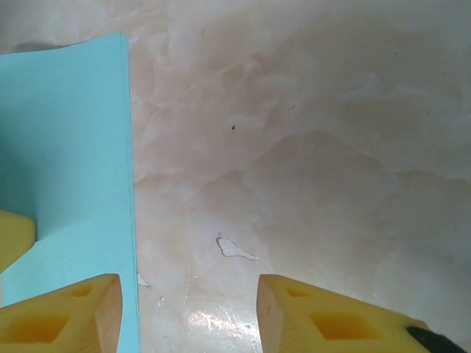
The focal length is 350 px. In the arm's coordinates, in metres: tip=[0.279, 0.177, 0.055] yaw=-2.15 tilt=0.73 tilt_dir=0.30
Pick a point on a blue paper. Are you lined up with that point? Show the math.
Blue paper: at (60, 99)
Where the gripper would land, going straight down: (258, 253)
Gap right in the image ≈ -0.114 m
Gap up in the image ≈ 0.069 m
Image right, in the arm's axes = (cos(yaw), sin(yaw)) = (cos(-2.15), sin(-2.15)) = (-0.547, -0.837)
Image up, in the arm's axes = (-sin(yaw), cos(yaw)) = (0.837, -0.547)
Move = gap right × image right + gap up × image up = -0.114 × (-0.547, -0.837) + 0.069 × (0.837, -0.547) = (0.120, 0.058) m
New position = tip + move = (0.279, 0.177) + (0.120, 0.058) = (0.399, 0.235) m
Length of the move = √(0.120² + 0.058²) = 0.133 m
Lined up (within 0.02 m)? 0.133 ≥ 0.02, so no
